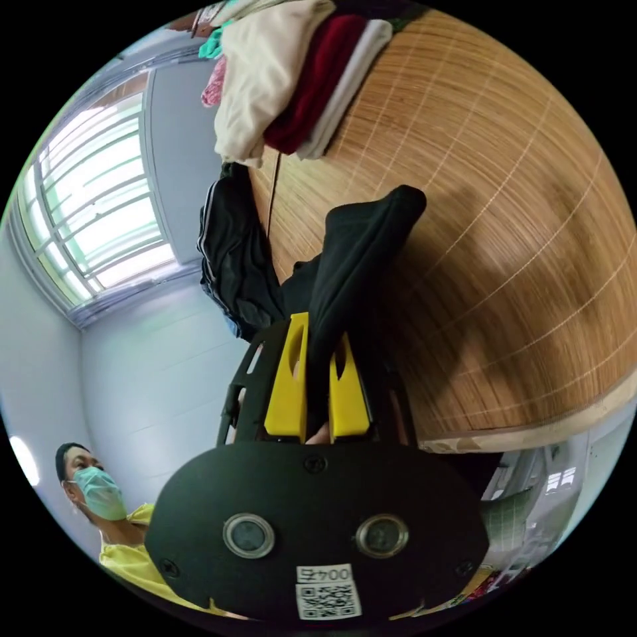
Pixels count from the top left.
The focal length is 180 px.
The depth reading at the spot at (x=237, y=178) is 53.0 cm.
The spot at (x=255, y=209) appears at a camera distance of 57.9 cm.
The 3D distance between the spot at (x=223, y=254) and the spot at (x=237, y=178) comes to 30.5 cm.
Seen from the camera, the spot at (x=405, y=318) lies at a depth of 25.1 cm.
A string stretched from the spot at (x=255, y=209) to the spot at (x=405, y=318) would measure 63.7 cm.
